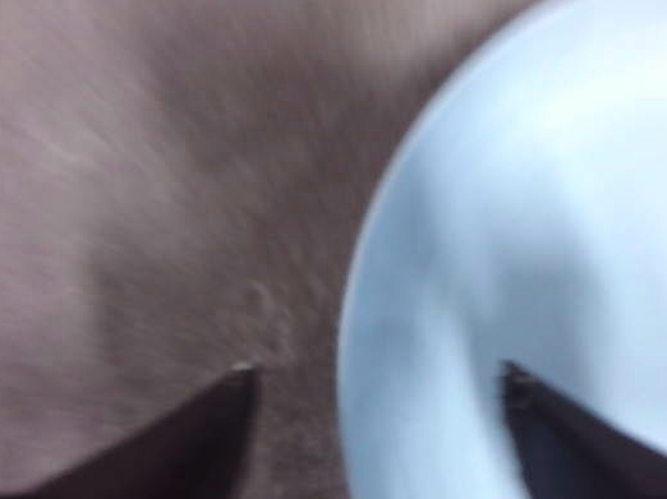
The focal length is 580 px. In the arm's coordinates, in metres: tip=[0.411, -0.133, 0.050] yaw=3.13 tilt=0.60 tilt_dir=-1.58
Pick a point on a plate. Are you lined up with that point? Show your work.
Plate: at (573, 213)
Spot straight below the gripper: (383, 404)
Error right in the image ≈ 0.052 m
Error up in the image ≈ 0.051 m
Image right, in the arm's axes = (cos(yaw), sin(yaw)) = (cos(3.13), sin(3.13)) = (-1.000, 0.012)
Image up, in the arm's axes = (-sin(yaw), cos(yaw)) = (-0.012, -1.000)
Move = error right × image right + error up × image up = 0.052 × (-1.000, 0.012) + 0.051 × (-0.012, -1.000) = (-0.053, -0.050) m
New position = tip + move = (0.411, -0.133) + (-0.053, -0.050) = (0.358, -0.183) m
Length of the move = √((-0.053)² + (-0.050)²) = 0.073 m
Lined up (within 0.02 m)? 0.073 ≥ 0.02, so no
